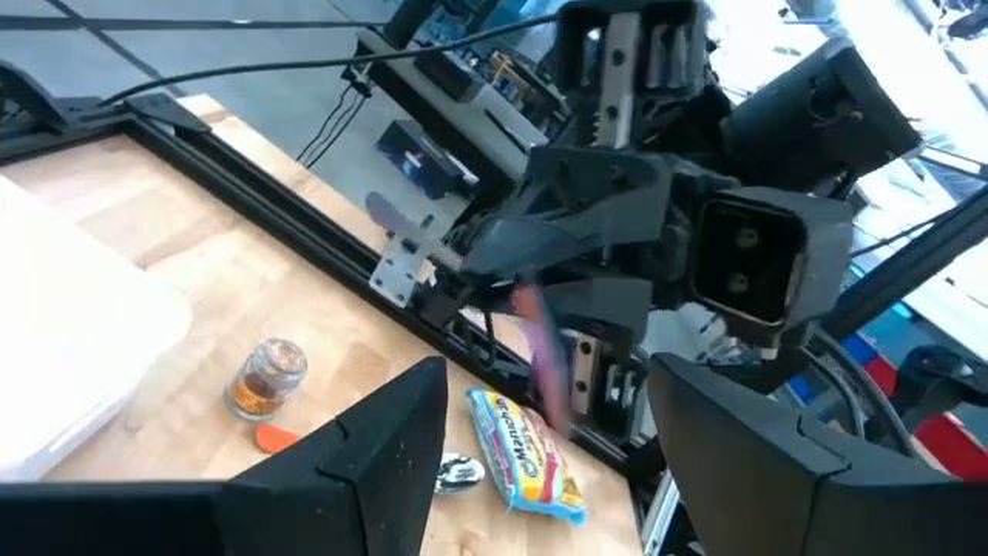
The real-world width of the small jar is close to four centimetres.
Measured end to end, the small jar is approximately seven centimetres.
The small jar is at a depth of thirty-five centimetres.
